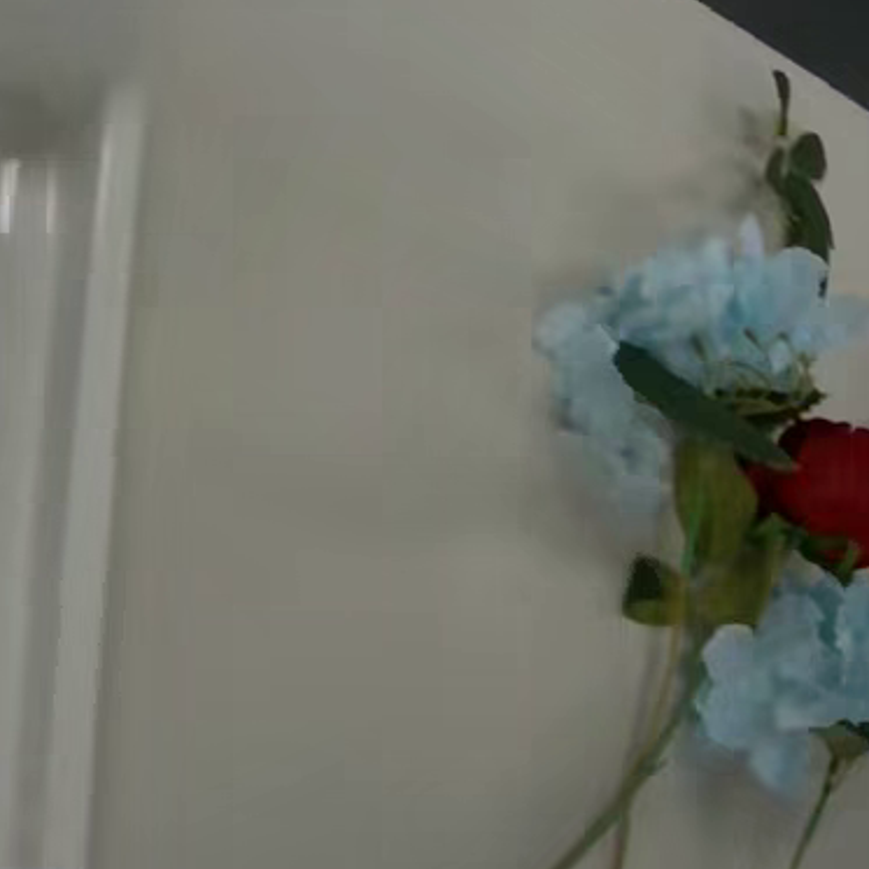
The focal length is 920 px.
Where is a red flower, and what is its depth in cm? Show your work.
Pixel: (837, 481)
Edge pixels: (817, 535), (839, 425)
Apparent size = √((839 - 817)² + (535 - 425)²) = 112 px
Physical size ≈ 5.7 cm
Depth = focal length × physical size / apparent size = 920 × 5.7 / 112 = 46.8 cm
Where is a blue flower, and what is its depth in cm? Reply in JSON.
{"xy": [818, 651], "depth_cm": 43.0}
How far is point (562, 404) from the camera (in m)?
0.432
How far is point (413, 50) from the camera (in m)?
0.395
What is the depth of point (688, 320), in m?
0.372
